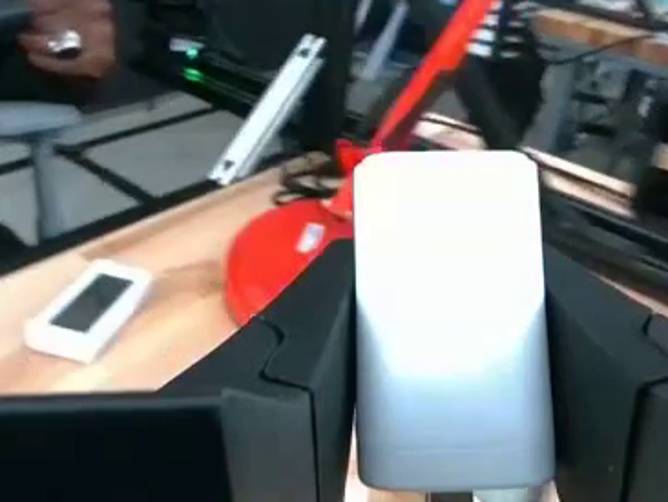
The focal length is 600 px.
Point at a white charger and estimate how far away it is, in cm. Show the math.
Location: (77, 324)
Edge pixels: (48, 353), (134, 268)
Apparent span = sqrt((134 - 48)^2 + (353 - 268)^2) = 121 px
Real span ≈ 6.3 cm
Distance = focal length * real span / apparent span = 600 * 6.3 / 121 = 31.2 cm
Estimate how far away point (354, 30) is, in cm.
51.5
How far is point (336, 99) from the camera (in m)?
0.54
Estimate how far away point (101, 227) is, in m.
0.41
